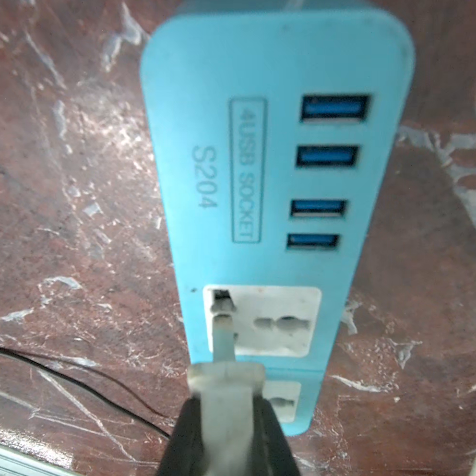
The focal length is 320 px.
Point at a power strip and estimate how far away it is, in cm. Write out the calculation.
Position in the image: (270, 157)
Edge pixels: (156, 164), (369, 226)
Apparent span = sqrt((369 - 156)^2 + (226 - 164)^2) = 222 px
Physical span ≈ 5.0 cm
Distance from the camera = focal length * physical span / apparent span = 320 * 5.0 / 222 = 7.2 cm
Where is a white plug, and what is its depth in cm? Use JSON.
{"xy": [224, 381], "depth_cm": 7.8}
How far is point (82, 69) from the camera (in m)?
0.089
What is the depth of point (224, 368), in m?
0.080
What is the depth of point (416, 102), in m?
0.089
